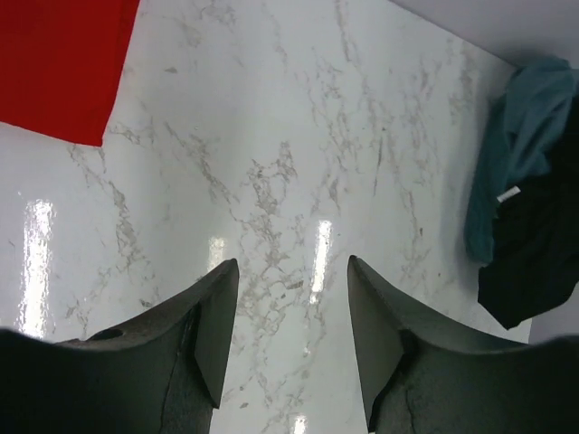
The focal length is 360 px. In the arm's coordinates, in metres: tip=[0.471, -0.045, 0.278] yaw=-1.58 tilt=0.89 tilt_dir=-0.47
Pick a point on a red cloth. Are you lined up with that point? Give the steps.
Red cloth: at (63, 47)
Spot straight below the gripper: (175, 212)
Offset right in the image ≈ -0.092 m
Offset up in the image ≈ 0.153 m
Image right, in the arm's axes = (cos(yaw), sin(yaw)) = (cos(-1.58), sin(-1.58)) = (-0.009, -1.000)
Image up, in the arm's axes = (-sin(yaw), cos(yaw)) = (1.000, -0.009)
Move = offset right · image right + offset up · image up = -0.092 · (-0.009, -1.000) + 0.153 · (1.000, -0.009) = (0.154, 0.091) m
Goal = tip + move = (0.471, -0.045) + (0.154, 0.091) = (0.625, 0.046) m
Distance to move = √(0.154² + 0.091²) = 0.179 m
Lined up (within 0.02 m)? 0.179 ≥ 0.02, so no
